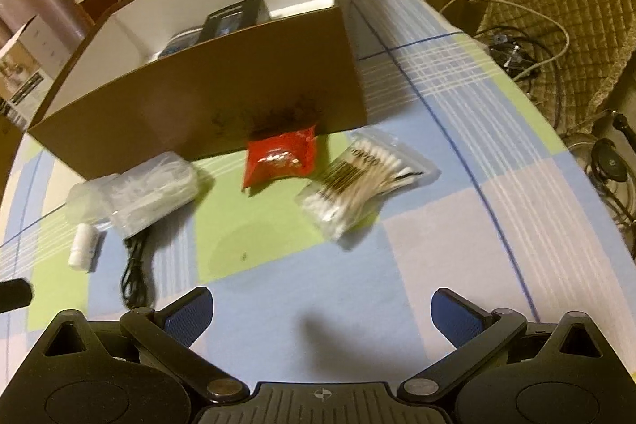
The longest measurement of the red packet at x=287, y=154 is around 5.7 cm.
The span of the red packet at x=287, y=154 from edge to edge is 3.3 cm.
Straight-line distance, the red packet at x=287, y=154 to the brown box at x=117, y=107: 15.3 cm.
The red packet at x=287, y=154 is at a depth of 24.8 cm.
